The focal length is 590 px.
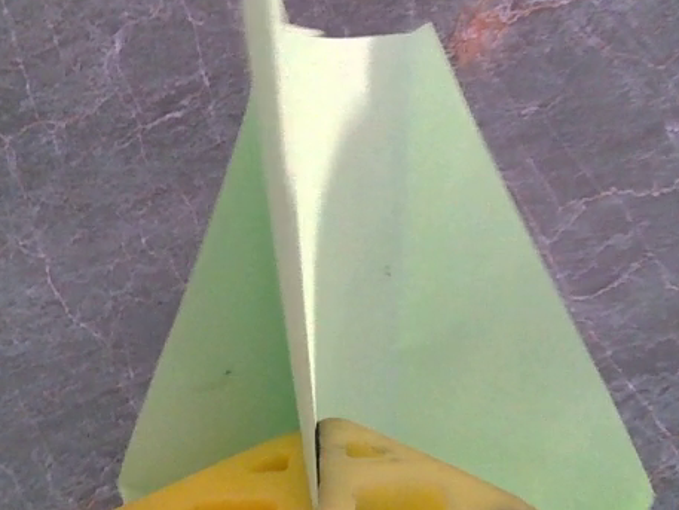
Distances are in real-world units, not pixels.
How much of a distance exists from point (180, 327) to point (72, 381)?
23 millimetres

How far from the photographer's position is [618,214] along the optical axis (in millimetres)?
135

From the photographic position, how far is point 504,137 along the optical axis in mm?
132

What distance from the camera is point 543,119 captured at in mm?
134

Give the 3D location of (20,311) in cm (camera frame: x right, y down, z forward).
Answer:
(-6.3, 1.1, 11.3)

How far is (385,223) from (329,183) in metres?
0.015

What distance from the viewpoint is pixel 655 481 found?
0.129m

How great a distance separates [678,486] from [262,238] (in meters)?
0.105

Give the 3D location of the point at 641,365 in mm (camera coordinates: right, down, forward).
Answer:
(67, 24, 132)

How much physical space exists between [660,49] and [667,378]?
7.7cm

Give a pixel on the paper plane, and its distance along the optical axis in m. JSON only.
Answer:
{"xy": [387, 311], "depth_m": 0.123}

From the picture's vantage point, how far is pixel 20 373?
11.2cm

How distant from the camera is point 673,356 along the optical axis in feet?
0.436

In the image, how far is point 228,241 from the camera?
0.120 meters

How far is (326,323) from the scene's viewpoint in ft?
0.397

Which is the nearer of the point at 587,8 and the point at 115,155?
the point at 115,155
